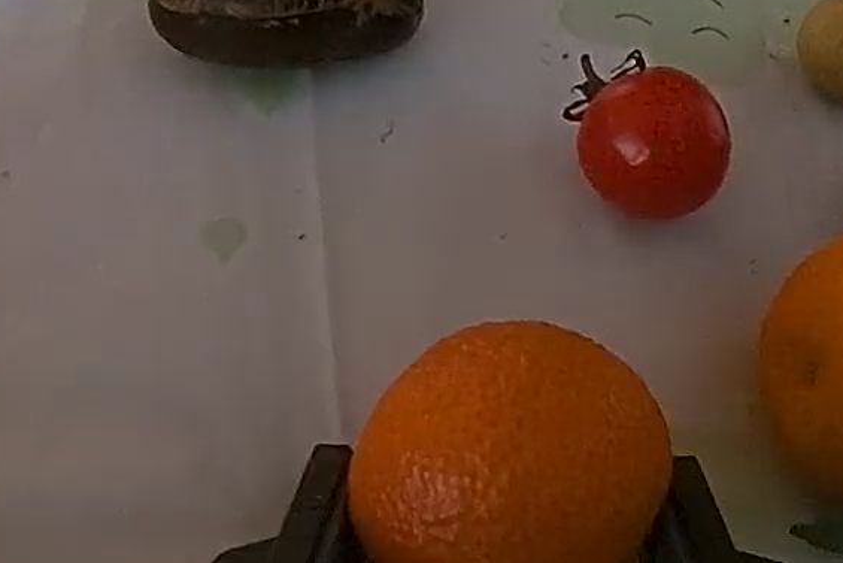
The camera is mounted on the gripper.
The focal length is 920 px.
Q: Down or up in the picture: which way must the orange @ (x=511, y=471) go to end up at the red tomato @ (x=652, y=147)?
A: up
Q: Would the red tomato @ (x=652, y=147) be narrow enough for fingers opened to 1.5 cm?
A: no
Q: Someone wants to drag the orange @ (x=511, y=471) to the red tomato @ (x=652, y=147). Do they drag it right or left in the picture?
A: right
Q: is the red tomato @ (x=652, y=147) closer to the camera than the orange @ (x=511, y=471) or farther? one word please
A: farther
